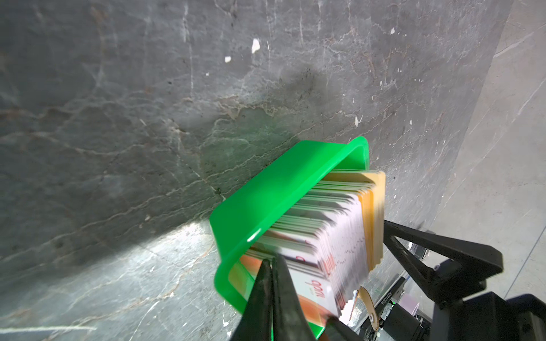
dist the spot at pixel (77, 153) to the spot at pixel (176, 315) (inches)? 3.9 in
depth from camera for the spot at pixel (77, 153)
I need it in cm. 6.7 cm
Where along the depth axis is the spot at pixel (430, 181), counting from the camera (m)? 0.394 m
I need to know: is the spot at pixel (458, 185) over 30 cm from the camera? yes
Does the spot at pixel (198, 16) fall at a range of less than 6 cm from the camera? no
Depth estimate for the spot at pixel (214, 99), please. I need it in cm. 9.0 cm
